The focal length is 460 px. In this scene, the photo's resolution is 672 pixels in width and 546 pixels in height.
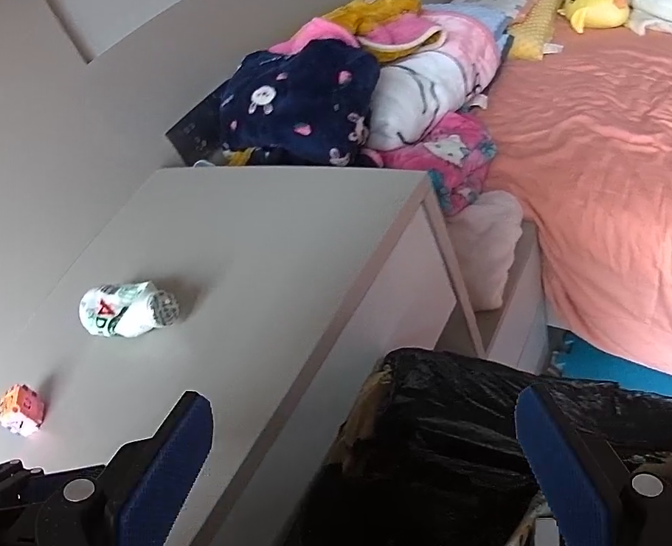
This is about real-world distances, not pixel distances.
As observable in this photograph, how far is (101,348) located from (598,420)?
0.47m

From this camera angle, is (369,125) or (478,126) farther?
(478,126)

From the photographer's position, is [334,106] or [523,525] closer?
[523,525]

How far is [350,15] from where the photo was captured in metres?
0.79

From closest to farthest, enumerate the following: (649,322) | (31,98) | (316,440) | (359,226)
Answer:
(316,440), (359,226), (31,98), (649,322)

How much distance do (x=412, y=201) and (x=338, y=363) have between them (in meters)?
0.15

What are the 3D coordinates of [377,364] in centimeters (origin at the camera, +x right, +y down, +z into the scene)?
(3.6, 8.0, 39.1)

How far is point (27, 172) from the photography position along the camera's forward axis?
0.53 metres

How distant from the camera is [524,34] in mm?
1038

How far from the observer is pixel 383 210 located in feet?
1.26

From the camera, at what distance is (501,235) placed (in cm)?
68.0

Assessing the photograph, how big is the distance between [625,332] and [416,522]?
60.3cm

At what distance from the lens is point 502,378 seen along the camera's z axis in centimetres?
32.7

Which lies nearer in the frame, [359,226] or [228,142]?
[359,226]

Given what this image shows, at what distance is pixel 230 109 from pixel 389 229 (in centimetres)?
46.0

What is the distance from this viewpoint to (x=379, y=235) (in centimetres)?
36.6

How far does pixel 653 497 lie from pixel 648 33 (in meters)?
1.37

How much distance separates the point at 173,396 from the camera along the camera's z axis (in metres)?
0.34

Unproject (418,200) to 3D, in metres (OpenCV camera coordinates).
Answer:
(0.073, -0.065, 0.394)

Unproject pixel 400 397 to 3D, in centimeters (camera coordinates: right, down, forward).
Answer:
(5.7, 11.2, 39.2)

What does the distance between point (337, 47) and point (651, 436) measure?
59.5 cm

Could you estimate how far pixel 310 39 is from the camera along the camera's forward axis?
650mm

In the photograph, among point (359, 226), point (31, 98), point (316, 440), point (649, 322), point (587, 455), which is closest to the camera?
point (587, 455)
